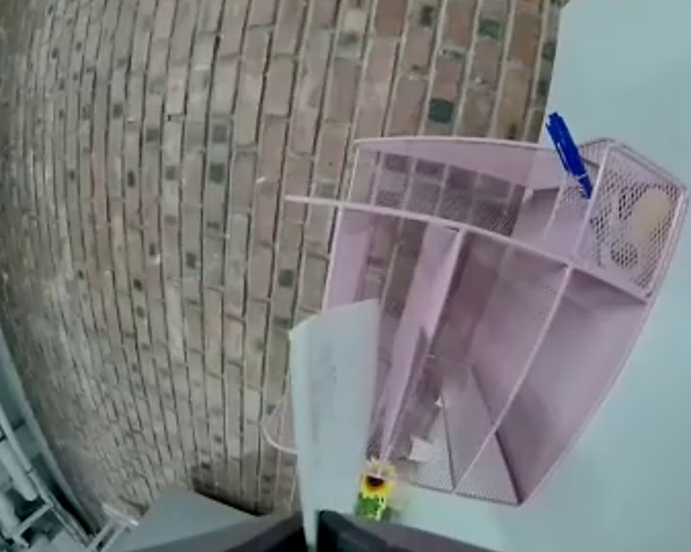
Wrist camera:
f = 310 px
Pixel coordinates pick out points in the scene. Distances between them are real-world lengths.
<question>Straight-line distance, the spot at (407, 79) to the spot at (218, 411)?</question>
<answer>890 millimetres</answer>
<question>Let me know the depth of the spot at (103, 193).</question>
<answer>672 millimetres</answer>
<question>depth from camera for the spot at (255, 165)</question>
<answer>603 millimetres</answer>
